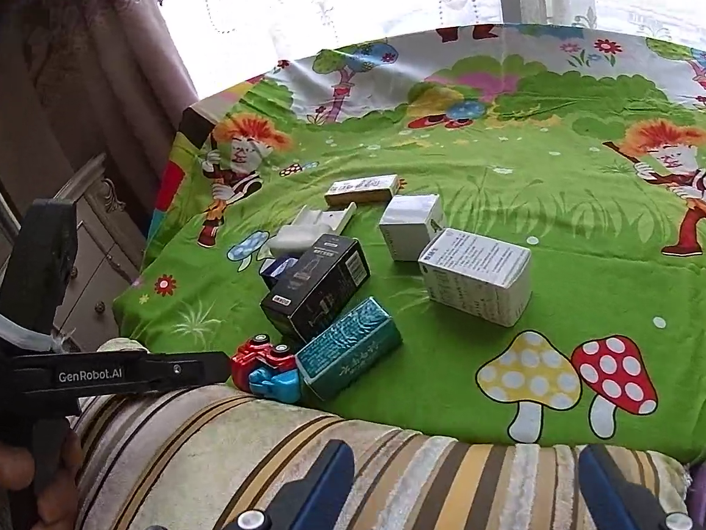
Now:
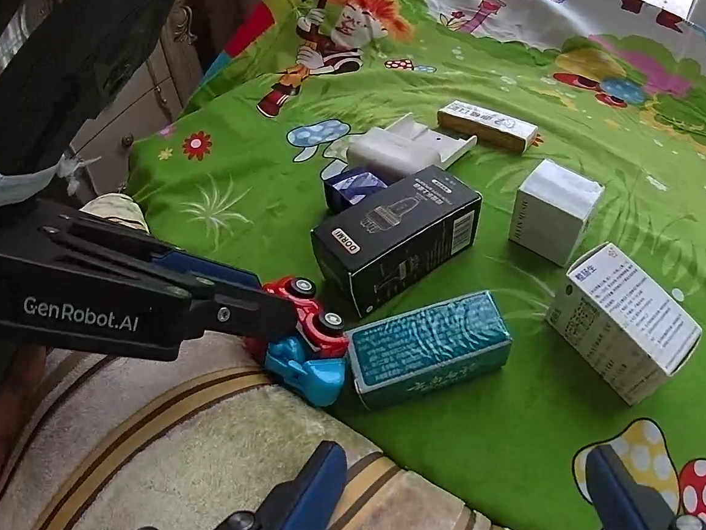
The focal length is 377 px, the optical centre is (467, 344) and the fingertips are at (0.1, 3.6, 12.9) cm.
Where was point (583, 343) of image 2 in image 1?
[455, 300]
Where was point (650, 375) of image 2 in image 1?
[498, 295]
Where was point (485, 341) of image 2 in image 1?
[374, 325]
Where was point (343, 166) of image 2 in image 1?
[271, 261]
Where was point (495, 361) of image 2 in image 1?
[388, 334]
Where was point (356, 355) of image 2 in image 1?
[300, 363]
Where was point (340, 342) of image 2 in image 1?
[288, 359]
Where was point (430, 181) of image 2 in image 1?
[323, 245]
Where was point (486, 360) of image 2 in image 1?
[381, 336]
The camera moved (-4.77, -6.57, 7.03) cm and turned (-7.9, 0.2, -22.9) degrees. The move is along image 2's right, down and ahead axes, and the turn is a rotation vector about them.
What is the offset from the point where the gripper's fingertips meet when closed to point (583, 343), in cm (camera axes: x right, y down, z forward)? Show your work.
In image 1: (455, 300)
Lens distortion: small
Corrected for the turn = (455, 300) rotated by (7.9, -0.2, 22.9) degrees = (482, 246)
Shift in x = 482 − 583 = -101 px
Pixels from centre = 482 − 467 = 15 px
Depth = (focal length × move right − pixels from centre × move ahead) / shift = (377 × (-4.77) − 15 × 7.03) / (-101) = (-1798.29 − 105.45) / (-101) = -1903.74 / (-101) = 18.8 cm
Right of the camera ≈ 6.0 cm
Down from the camera ≈ -0.1 cm
From the fingertips = (right, down, depth) − fingertips = (6.0, -0.1, 18.8) − (0.1, 3.6, 12.9) = (5.9, -3.7, 5.9) cm
Would the fingertips close on that exact spot? no
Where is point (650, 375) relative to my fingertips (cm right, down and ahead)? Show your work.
In image 1: (498, 295)
Lens distortion: too large to triangulate
Depth by eye ≈ 15.6 cm
Right of the camera ≈ 8.3 cm
Down from the camera ≈ 1.4 cm
From the fingertips = (right, down, depth) − fingertips = (8.3, 1.4, 15.6) − (0.1, 3.6, 12.9) = (8.2, -2.2, 2.7) cm
Would the fingertips close on that exact spot? no
